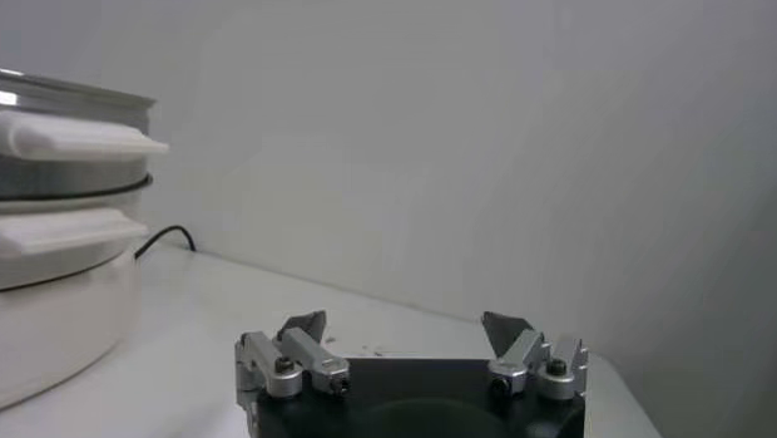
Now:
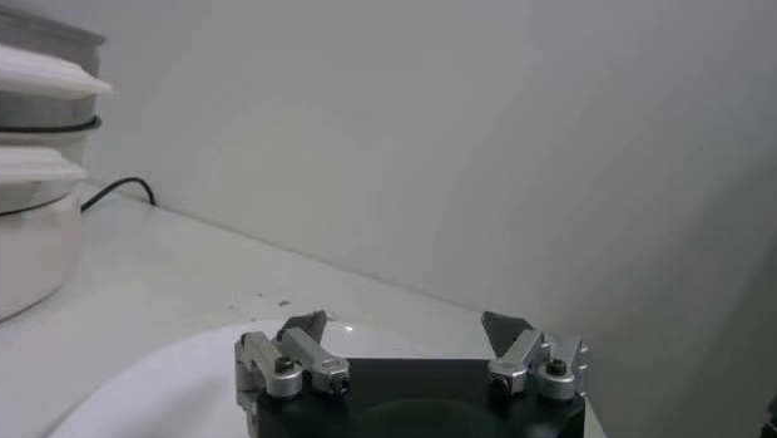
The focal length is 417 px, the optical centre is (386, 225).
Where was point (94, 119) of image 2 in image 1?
[146, 177]
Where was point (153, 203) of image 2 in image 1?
[193, 249]
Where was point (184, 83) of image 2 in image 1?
[218, 132]
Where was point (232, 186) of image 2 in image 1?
[268, 227]
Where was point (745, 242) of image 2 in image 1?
out of view
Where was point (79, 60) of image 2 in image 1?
[137, 124]
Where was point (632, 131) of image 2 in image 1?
[664, 140]
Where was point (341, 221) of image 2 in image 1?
[377, 253]
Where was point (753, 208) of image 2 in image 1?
out of view
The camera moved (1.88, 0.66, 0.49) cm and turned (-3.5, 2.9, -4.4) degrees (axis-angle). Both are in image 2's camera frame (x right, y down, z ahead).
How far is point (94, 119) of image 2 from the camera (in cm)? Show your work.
In image 1: (146, 177)
Lens distortion: small
Corrected for the turn = (146, 177) rotated by (3.5, -2.9, 4.4) degrees = (120, 129)
Disparity in x = 120 − 94 = 26 px
Pixels from centre = 120 − 386 = -266 px
Depth = (focal length × move right − pixels from centre × move ahead) / disparity = (417 × 1.88 − (-266) × 0.49) / 26 = (783.96 − (-130.34)) / 26 = 914.3 / 26 = 35.2 cm
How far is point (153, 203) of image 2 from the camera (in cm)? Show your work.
In image 1: (193, 249)
Lens distortion: small
Corrected for the turn = (193, 249) rotated by (3.5, -2.9, 4.4) degrees = (167, 208)
Disparity in x = 167 − 153 = 14 px
Pixels from centre = 167 − 386 = -219 px
Depth = (focal length × move right − pixels from centre × move ahead) / disparity = (417 × 1.88 − (-219) × 0.49) / 14 = (783.96 − (-107.31)) / 14 = 891.27 / 14 = 63.7 cm
